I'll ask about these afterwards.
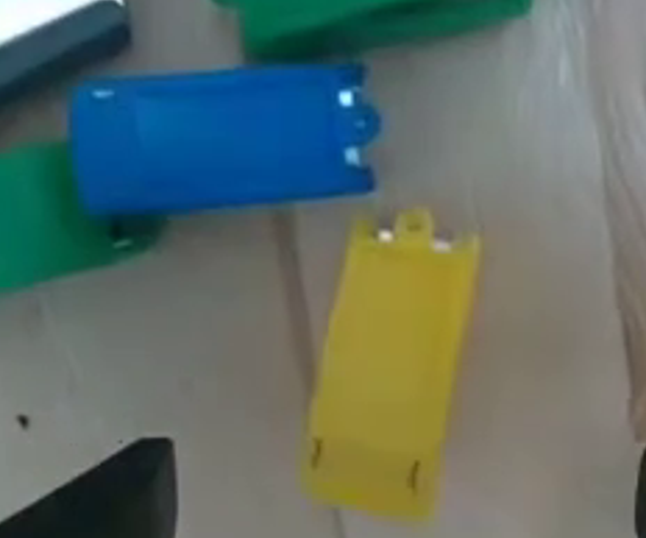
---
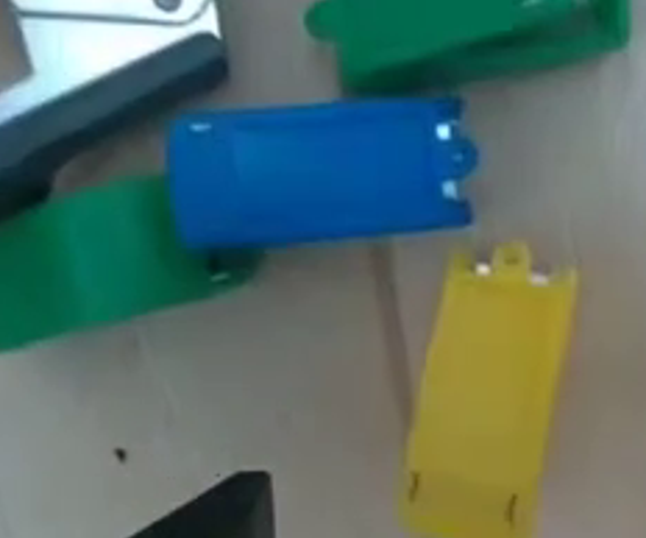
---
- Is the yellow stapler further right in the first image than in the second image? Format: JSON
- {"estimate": "no"}
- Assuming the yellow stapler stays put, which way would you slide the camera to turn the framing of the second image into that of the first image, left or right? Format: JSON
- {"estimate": "right"}
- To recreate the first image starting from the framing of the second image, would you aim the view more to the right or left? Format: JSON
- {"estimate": "right"}
